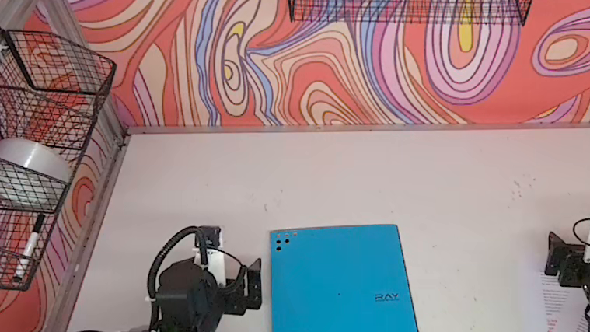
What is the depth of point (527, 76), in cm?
119.4
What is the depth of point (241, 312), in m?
0.873
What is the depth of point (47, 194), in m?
0.748
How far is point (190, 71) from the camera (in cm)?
117.0
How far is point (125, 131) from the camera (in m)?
1.257
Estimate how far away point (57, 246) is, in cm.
103.7
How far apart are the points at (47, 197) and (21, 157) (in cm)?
6.8
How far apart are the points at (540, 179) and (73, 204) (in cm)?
91.9
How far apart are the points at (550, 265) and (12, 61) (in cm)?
88.8
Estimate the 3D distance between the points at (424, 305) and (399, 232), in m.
0.158
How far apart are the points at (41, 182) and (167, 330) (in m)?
0.248
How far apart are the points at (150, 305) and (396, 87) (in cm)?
69.4
